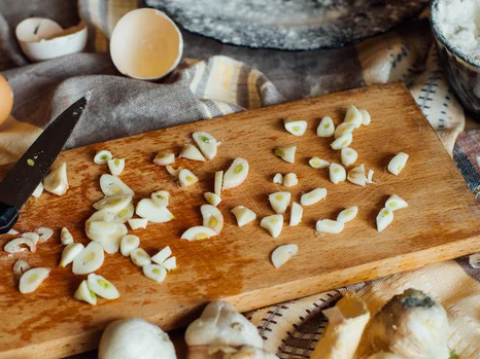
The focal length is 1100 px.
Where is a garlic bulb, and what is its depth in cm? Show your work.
Location: (411, 329)
Edge pixels: (375, 315), (447, 344)
Apparent span = √((447 − 375)² + (344 − 315)²) = 78 px
Actual span ≈ 3.8 cm
Distance from the camera = focal length × actual span / apparent span = 1100 × 3.8 / 78 = 53.6 cm
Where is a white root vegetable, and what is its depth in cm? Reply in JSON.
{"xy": [136, 357], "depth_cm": 54.1}
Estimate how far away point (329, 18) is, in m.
0.769
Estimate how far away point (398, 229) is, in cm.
60.8
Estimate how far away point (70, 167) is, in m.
0.655
